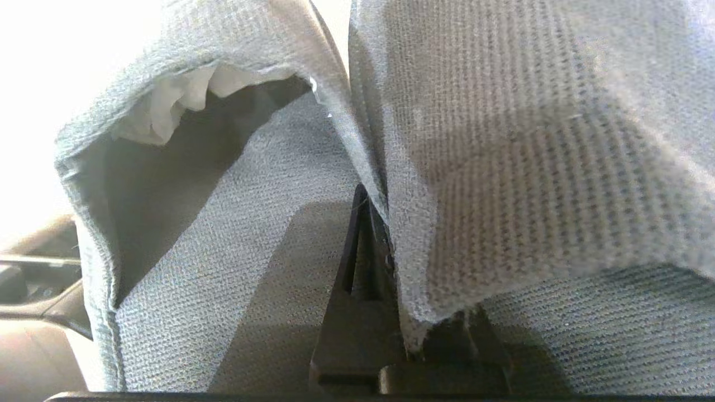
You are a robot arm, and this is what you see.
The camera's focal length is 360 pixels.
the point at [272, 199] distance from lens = 14 cm
